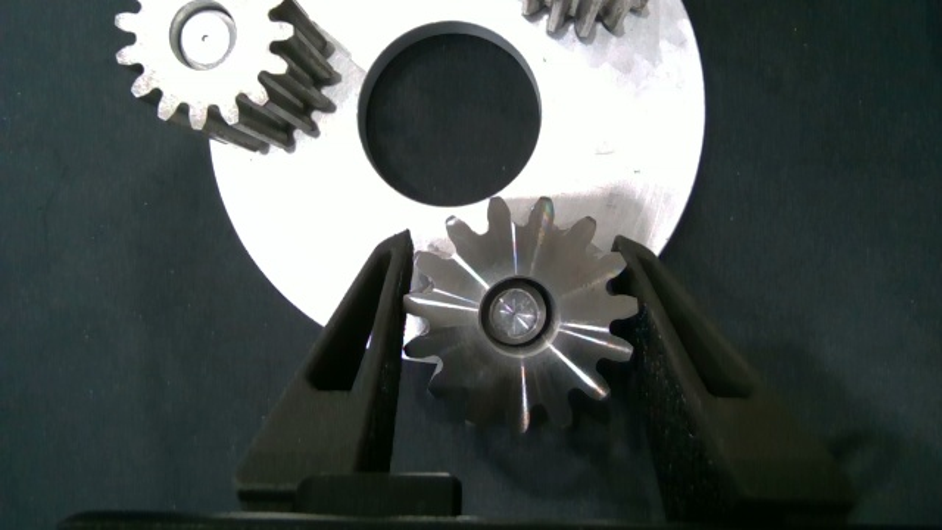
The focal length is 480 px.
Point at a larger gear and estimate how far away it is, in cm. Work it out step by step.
Position in the image: (515, 302)
Endpoints: (415, 315), (632, 315)
Apparent size = 632 − 415 = 217 px
True size ≈ 4.5 cm
Distance = focal length × true size ÷ apparent size = 480 × 4.5 ÷ 217 = 10.0 cm
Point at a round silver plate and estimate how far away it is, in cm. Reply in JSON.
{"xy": [315, 206], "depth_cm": 13.8}
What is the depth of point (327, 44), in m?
0.132
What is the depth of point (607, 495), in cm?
14.1
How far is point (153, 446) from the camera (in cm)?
14.7
